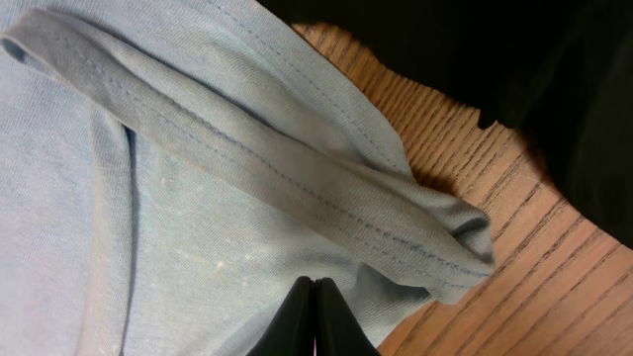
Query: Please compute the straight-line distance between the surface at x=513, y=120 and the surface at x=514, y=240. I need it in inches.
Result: 2.3 in or so.
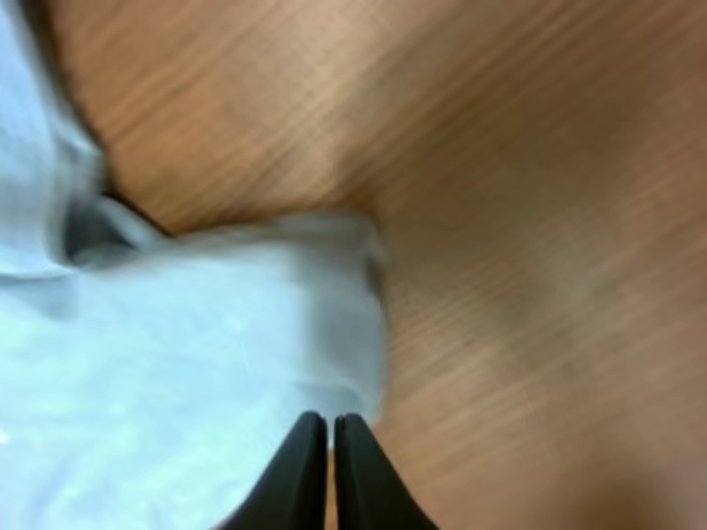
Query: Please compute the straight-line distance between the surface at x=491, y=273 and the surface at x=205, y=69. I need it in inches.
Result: 4.2 in or so.
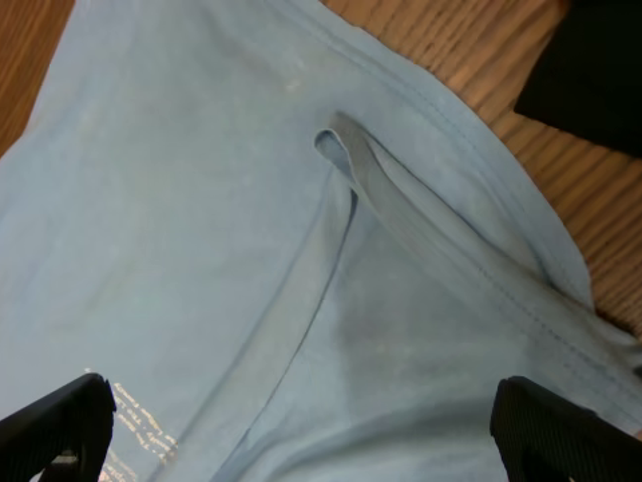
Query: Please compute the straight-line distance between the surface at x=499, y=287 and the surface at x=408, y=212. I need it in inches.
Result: 2.0 in or so.
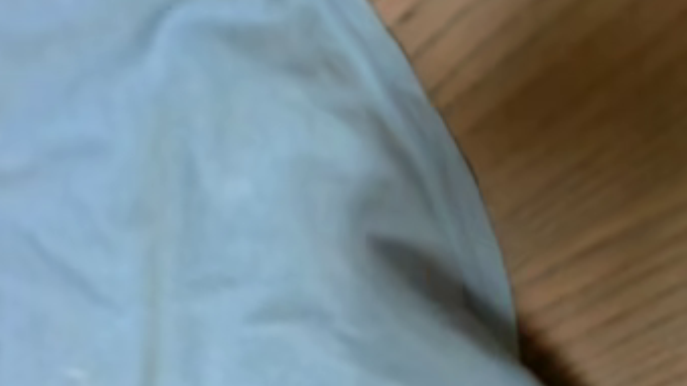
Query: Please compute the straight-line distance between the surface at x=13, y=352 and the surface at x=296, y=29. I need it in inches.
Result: 7.4 in or so.
